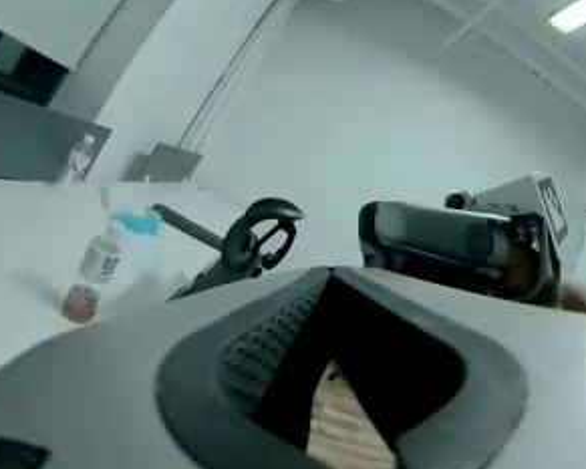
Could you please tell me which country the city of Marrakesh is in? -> Morocco
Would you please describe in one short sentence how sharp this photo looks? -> The photo looks rather soft and slightly blurry, with little fine detail.
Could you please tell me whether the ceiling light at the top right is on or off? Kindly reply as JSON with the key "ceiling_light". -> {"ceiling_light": "on"}
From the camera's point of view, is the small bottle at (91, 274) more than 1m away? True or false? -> false
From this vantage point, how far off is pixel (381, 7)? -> The depth is 2.08m.
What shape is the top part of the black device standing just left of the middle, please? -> A rounded ring or loop
